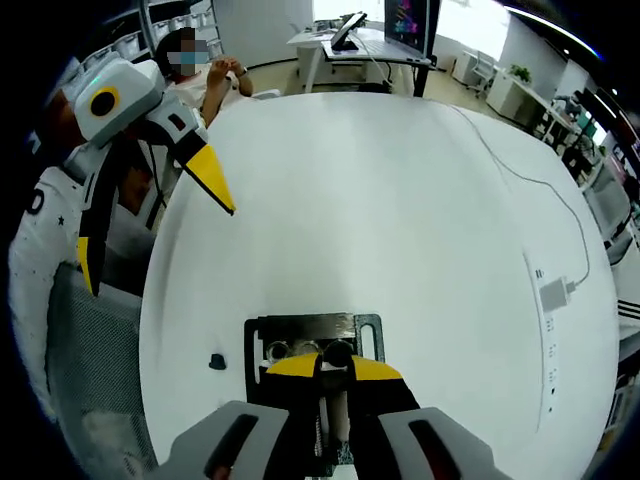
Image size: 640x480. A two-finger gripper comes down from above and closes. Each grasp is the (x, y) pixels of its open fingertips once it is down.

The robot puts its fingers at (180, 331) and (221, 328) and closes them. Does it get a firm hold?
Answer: No

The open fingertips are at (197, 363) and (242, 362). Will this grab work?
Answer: Yes

